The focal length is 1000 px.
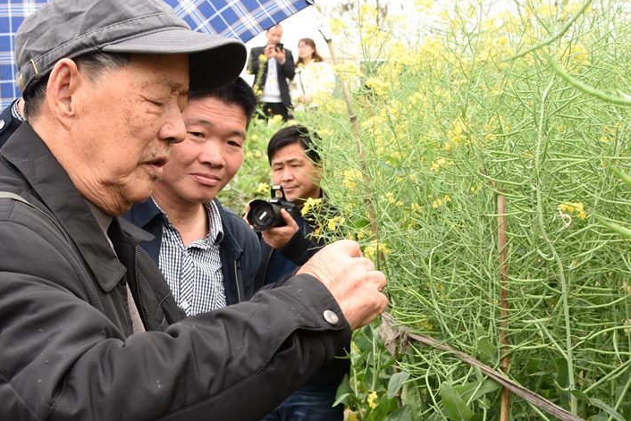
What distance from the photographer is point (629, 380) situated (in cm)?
179

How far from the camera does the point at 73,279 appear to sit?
1.45 m

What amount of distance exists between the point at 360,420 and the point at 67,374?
79.5 inches

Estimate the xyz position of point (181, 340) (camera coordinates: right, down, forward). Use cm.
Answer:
(-18, 17, 132)

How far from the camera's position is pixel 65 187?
1600mm

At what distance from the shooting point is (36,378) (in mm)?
1262

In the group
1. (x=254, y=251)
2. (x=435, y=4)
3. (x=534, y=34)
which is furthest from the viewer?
(x=254, y=251)

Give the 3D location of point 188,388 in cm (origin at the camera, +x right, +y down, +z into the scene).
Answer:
(-17, 23, 129)

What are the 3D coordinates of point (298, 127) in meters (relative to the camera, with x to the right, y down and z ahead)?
(-0.08, -0.36, 4.32)

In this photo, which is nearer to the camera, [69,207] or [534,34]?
[69,207]

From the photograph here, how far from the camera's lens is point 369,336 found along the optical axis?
275cm

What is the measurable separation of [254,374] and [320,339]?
128 millimetres

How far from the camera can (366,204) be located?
7.99 feet

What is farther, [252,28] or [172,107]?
[252,28]

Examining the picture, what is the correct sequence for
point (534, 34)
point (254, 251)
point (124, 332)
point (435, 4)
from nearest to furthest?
point (124, 332)
point (534, 34)
point (435, 4)
point (254, 251)

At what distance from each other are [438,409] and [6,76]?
2166mm

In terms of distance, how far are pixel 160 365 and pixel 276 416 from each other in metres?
2.54

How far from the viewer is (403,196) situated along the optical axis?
2376 millimetres

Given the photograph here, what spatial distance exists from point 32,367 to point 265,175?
16.5 feet

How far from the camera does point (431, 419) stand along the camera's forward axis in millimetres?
2099

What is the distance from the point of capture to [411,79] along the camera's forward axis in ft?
9.31

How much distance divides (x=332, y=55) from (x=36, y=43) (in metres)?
0.96

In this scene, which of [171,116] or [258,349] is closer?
[258,349]
